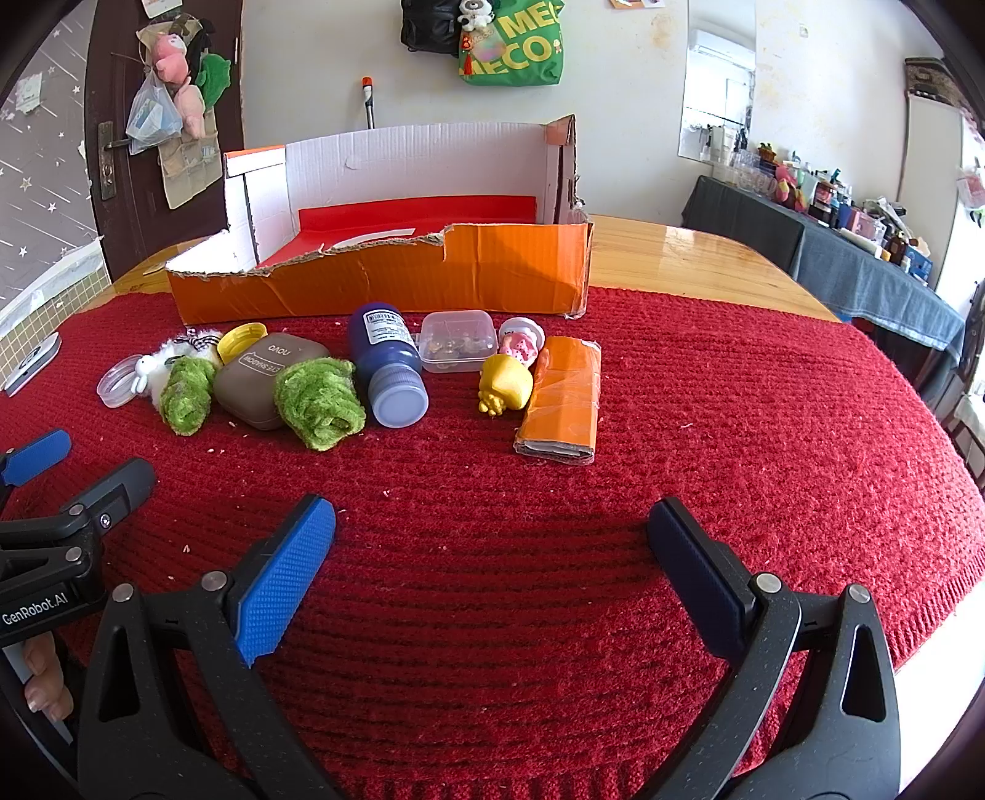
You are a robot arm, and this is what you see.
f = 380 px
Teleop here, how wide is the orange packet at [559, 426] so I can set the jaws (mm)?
Something like 26mm.
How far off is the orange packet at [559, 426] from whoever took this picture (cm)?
The camera is 13.2cm from the orange packet at [559, 426].
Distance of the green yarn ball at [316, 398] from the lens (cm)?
Estimated at 11.8cm.
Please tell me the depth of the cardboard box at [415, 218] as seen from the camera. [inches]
The depth is 14.2in.
